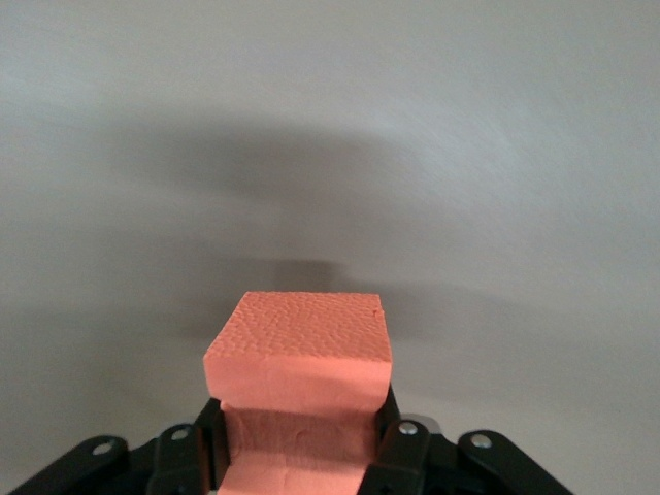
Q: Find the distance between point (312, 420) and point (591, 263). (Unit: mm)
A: 176 millimetres
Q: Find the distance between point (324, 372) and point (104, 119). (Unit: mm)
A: 183 millimetres
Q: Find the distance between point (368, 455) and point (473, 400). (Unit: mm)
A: 135 millimetres
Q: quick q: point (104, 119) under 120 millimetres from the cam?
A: Nope
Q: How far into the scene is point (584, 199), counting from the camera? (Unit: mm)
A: 205 millimetres
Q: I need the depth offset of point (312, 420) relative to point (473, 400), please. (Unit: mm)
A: -113 millimetres
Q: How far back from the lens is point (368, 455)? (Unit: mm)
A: 126 millimetres
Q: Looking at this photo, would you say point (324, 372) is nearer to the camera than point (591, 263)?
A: Yep
